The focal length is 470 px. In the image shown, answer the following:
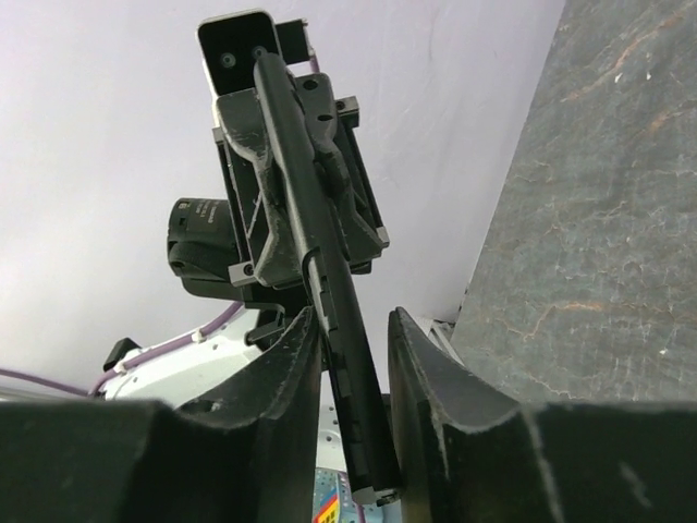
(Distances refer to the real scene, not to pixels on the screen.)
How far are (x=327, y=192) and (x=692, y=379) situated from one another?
304 millimetres

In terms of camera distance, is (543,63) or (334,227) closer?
(334,227)

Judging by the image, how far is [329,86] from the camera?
0.238 meters

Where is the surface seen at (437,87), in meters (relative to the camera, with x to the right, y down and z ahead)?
(0.133, -0.259, 0.697)

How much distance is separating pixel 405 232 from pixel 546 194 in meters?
0.250

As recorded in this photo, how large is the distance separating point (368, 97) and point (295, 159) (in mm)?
588

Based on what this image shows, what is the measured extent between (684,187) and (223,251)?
1.135 ft

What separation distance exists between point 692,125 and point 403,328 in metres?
0.372

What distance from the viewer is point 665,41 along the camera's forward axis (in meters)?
0.411

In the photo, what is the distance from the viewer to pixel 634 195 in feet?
1.328

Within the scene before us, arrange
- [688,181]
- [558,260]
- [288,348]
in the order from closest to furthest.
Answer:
[288,348] → [688,181] → [558,260]

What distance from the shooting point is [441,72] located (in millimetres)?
692

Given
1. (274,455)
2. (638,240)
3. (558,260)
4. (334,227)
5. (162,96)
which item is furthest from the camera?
(162,96)

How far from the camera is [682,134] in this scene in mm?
367

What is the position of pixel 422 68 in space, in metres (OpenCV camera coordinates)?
(0.108, -0.284, 0.688)

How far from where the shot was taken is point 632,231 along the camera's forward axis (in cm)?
39.6

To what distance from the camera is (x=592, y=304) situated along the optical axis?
16.67 inches

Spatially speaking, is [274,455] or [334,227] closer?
[274,455]

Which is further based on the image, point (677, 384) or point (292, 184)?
point (677, 384)

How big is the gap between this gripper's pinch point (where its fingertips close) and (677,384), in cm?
29.0

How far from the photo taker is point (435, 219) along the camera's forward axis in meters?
0.749

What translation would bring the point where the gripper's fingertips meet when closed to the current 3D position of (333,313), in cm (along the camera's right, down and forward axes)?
(-0.6, -0.4, -2.9)

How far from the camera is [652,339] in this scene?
1.138 ft

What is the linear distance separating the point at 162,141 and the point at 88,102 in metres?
0.109

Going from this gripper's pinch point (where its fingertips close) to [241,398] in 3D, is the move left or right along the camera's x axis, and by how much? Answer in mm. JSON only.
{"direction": "left", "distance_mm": 20}

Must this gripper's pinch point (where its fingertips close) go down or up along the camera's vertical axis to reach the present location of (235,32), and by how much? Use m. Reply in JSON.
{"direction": "up", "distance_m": 0.142}

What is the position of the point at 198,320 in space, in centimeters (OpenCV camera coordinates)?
(-24.1, 9.5, 76.4)
